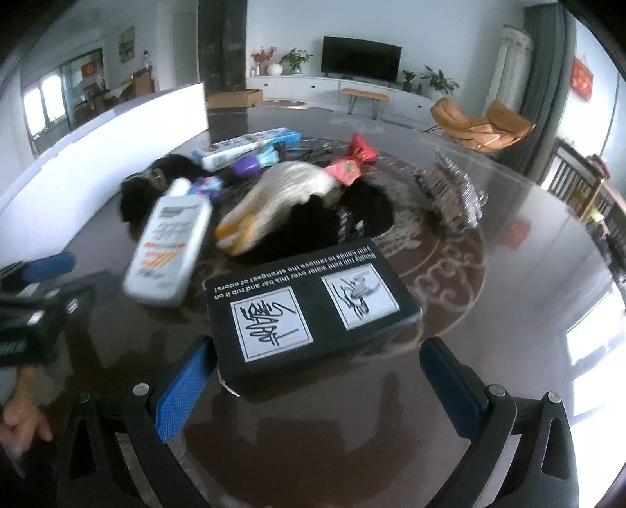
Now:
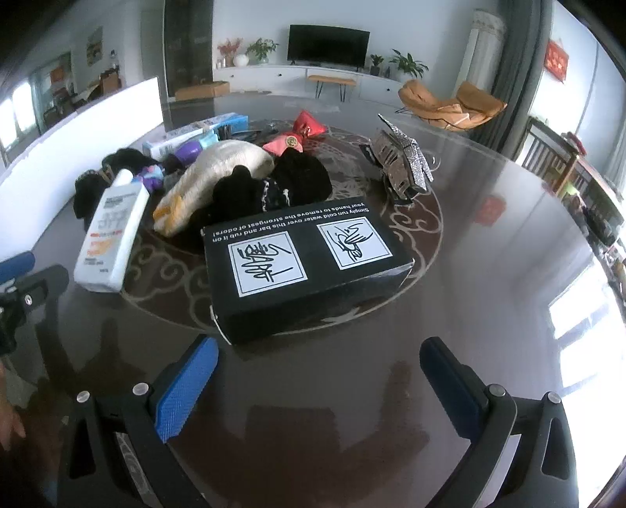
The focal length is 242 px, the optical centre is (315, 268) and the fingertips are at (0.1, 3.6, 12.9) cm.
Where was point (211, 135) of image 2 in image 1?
[269, 151]
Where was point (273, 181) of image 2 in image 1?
[349, 211]
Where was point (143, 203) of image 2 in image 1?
[206, 217]
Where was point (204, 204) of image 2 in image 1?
[277, 228]
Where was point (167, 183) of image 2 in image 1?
[224, 197]
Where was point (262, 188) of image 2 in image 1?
[339, 219]
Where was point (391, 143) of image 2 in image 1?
[446, 177]
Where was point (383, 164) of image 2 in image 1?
[436, 196]
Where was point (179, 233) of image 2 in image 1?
[246, 253]
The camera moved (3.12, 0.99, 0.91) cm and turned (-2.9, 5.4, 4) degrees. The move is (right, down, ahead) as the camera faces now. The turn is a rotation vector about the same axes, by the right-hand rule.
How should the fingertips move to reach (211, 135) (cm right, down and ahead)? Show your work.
Same point in image 1: (269, 151)
Lens distortion: too large to triangulate
Estimated depth ≈ 20.5 cm
Right of the camera ≈ -10.8 cm
Down from the camera ≈ -13.8 cm
Offset = (right, down, depth) - fingertips = (-10.8, -13.8, 20.5) - (0.1, 3.6, 12.9) = (-10.9, -17.4, 7.6) cm
Between the fingers? no
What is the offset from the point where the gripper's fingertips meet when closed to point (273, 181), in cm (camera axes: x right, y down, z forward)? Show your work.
Same point in image 1: (349, 211)
Lens distortion: small
Corrected for the turn = (349, 211) rotated by (2.9, -5.4, -4) degrees = (322, 197)
Disparity in x = 322 - 273 = 49 px
Pixels from centre = 322 - 315 = 7 px
Depth = (focal length * move right - pixels from centre * move ahead) / disparity = (242 * 3.12 - 7 * 0.91) / 49 = (755.04 - 6.37) / 49 = 748.67 / 49 = 15.3 cm
Right of the camera ≈ -2.8 cm
Down from the camera ≈ -5.9 cm
Offset = (right, down, depth) - fingertips = (-2.8, -5.9, 15.3) - (0.1, 3.6, 12.9) = (-2.9, -9.5, 2.4) cm
Between the fingers? no
